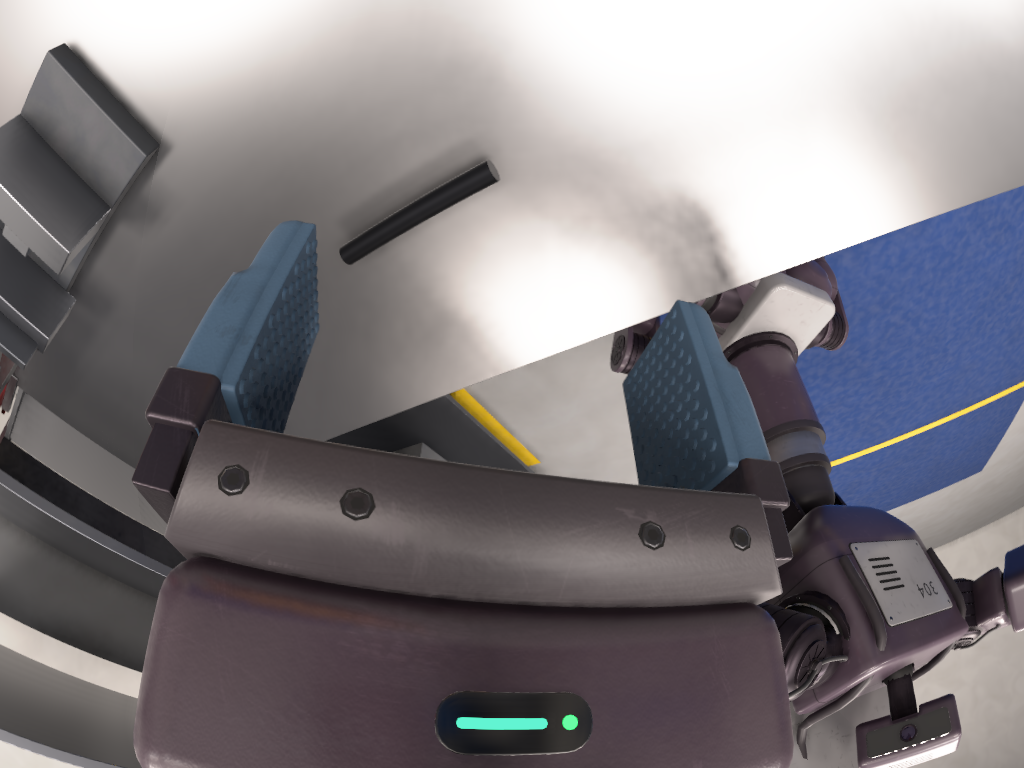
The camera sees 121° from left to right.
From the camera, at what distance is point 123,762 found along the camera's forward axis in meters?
0.454

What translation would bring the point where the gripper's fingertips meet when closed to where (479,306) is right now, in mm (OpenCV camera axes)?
(-28, -60, 364)

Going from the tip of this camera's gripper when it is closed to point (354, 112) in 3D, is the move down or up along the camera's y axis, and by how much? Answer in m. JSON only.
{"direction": "up", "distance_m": 0.196}

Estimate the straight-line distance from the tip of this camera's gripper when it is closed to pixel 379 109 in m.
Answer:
0.297

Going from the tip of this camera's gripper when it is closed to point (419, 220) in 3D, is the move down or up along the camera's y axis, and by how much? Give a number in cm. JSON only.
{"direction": "up", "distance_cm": 11.7}

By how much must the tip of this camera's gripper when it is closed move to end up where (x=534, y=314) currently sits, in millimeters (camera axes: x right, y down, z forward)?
(30, -53, 372)

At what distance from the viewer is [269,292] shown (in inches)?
3.49

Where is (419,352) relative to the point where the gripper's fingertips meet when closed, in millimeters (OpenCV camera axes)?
(-100, -16, 418)

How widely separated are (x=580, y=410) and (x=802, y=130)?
1.770 metres

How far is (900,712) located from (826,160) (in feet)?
2.219

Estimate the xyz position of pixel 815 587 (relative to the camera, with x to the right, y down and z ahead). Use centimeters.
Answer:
(38.5, 25.8, 49.2)

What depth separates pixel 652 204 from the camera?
1.298 feet

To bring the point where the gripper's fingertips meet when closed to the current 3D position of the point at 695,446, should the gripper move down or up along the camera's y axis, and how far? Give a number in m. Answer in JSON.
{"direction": "down", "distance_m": 0.034}

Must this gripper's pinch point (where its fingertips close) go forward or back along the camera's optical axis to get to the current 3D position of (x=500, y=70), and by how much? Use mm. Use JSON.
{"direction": "forward", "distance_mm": 178}

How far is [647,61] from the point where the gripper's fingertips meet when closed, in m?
0.297

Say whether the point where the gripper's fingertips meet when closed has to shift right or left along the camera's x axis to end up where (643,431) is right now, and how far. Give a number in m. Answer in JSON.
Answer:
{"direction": "right", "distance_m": 0.043}

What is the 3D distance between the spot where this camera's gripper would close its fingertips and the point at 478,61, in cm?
27.8

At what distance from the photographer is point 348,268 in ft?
1.486

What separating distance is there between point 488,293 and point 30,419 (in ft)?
5.874

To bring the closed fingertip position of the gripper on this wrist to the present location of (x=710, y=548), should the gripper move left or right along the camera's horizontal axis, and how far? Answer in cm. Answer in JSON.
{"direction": "right", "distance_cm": 3.8}
